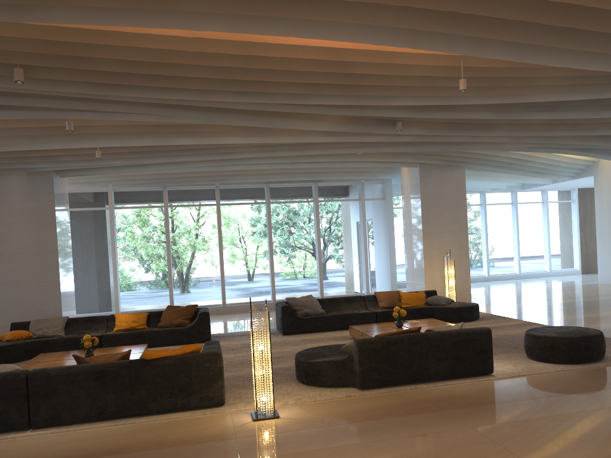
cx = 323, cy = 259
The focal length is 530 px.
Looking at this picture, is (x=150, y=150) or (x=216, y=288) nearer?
(x=150, y=150)

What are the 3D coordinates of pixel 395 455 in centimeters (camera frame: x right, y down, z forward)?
(55, 151, 409)

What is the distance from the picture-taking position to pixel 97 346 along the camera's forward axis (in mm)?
9291

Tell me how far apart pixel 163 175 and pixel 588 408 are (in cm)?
1138

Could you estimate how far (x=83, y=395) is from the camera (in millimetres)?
5245

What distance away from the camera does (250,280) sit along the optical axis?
48.7 ft

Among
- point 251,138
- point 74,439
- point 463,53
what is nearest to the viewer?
point 74,439

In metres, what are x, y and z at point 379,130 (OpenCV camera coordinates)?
(0.91, -2.13, 8.70)

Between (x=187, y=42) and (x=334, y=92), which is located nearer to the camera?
(x=187, y=42)

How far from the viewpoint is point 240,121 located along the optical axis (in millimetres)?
7794

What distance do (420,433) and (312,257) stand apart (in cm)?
1090

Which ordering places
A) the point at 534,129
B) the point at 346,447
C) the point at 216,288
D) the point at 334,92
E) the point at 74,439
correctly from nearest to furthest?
the point at 346,447 → the point at 74,439 → the point at 334,92 → the point at 534,129 → the point at 216,288

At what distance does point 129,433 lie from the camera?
16.2 ft

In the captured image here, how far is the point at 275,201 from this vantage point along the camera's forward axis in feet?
49.0

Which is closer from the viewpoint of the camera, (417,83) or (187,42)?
(187,42)

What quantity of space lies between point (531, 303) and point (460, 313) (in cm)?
359

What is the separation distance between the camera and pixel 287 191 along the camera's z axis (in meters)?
15.1

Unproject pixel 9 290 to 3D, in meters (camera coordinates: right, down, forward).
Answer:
(-6.57, 0.65, 11.07)

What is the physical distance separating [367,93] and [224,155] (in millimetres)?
4259

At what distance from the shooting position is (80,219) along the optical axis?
13.8 meters

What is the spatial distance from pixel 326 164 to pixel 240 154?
2562 millimetres

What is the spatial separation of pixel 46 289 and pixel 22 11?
27.5 ft

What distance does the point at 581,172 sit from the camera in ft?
57.4
